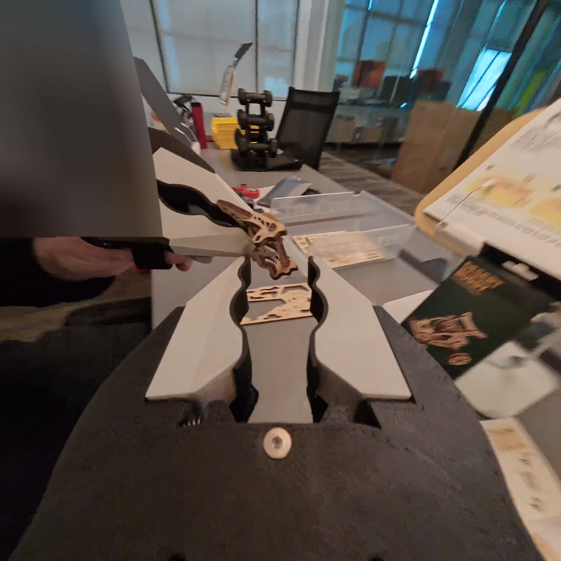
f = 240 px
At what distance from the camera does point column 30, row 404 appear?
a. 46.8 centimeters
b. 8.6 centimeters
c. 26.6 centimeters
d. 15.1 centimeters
c. 26.6 centimeters
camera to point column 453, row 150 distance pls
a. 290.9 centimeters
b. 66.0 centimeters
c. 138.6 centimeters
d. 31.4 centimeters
a. 290.9 centimeters
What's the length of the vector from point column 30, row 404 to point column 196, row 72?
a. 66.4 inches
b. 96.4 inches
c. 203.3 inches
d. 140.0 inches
c. 203.3 inches
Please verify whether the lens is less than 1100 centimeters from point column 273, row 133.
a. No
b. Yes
b. Yes
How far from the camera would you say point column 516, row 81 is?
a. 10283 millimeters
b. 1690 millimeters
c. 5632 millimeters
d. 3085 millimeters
d. 3085 millimeters
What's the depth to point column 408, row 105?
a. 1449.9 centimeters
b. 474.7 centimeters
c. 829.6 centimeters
b. 474.7 centimeters
